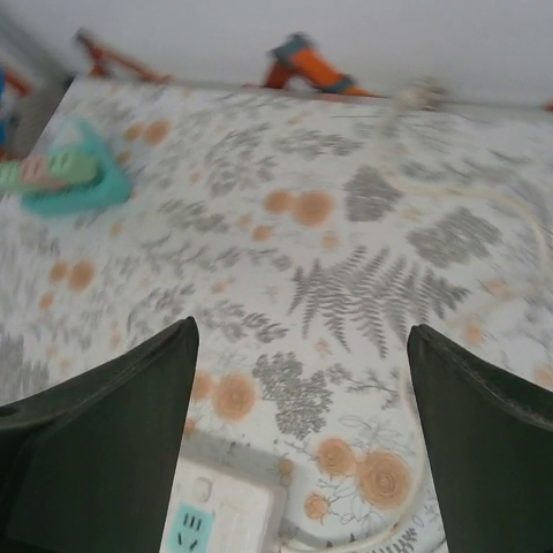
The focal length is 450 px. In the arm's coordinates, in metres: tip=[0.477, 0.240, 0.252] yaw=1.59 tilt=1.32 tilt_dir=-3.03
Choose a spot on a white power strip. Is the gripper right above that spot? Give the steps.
White power strip: pixel (225, 512)
Going straight down, the gripper lands at: (409, 419)
Gap right in the image ≈ -0.141 m
Gap up in the image ≈ -0.066 m
Image right, in the arm's axes = (cos(yaw), sin(yaw)) = (cos(1.59), sin(1.59)) = (-0.019, 1.000)
Image up, in the arm's axes = (-sin(yaw), cos(yaw)) = (-1.000, -0.019)
Move = gap right · image right + gap up · image up = -0.141 · (-0.019, 1.000) + (-0.066) · (-1.000, -0.019) = (0.069, -0.140) m
Target = tip + move = (0.477, 0.240) + (0.069, -0.140) = (0.546, 0.100) m
Distance to move = √(0.069² + (-0.140)²) = 0.156 m
Lined up (within 0.02 m)? 0.156 ≥ 0.02, so no
